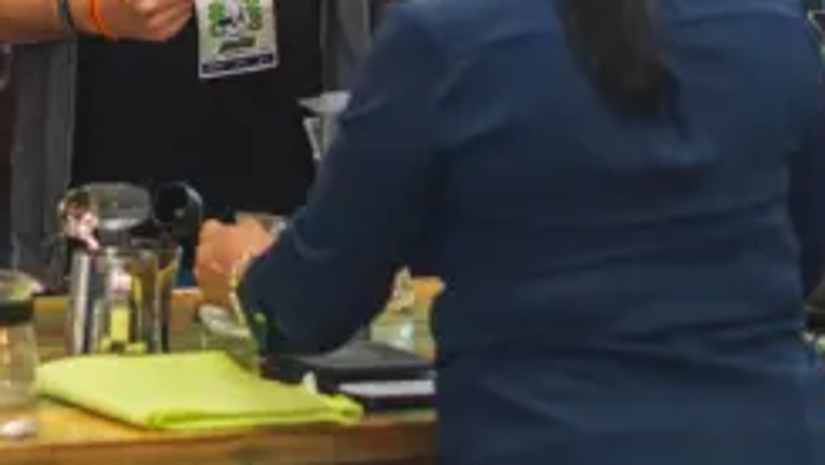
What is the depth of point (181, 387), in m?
2.74
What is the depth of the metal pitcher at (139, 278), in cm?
299.4
